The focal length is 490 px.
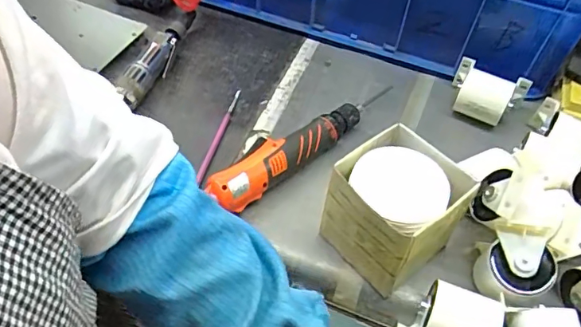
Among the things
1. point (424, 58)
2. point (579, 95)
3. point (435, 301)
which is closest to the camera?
point (435, 301)

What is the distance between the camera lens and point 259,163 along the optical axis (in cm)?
54.9

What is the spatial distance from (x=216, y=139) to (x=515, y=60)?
424 mm

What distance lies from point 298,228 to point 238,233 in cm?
20.8

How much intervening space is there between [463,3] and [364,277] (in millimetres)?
388

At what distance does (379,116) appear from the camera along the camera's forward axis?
0.653 m

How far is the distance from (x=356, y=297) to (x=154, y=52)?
416 mm

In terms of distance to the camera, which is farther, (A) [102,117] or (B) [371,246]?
(B) [371,246]

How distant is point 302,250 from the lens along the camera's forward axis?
0.540m

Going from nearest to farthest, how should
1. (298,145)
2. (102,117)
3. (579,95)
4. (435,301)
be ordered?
(102,117)
(435,301)
(298,145)
(579,95)

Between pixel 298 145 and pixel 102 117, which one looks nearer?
pixel 102 117

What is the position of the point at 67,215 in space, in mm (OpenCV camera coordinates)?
(-101, 24, 220)

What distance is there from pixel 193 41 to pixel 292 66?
6.11 inches

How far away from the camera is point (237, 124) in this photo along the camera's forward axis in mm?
632

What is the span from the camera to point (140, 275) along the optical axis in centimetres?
31.4

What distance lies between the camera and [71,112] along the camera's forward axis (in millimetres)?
252

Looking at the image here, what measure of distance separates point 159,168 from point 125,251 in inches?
2.29

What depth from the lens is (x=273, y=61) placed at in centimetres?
70.3

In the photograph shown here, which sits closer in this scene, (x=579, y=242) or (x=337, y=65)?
(x=579, y=242)

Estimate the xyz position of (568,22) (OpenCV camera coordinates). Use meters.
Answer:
(0.349, -0.176, 0.611)

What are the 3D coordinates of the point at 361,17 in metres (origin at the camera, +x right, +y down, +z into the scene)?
(0.101, -0.207, 0.692)

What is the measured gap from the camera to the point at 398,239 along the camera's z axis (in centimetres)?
42.9

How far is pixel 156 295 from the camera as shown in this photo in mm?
309
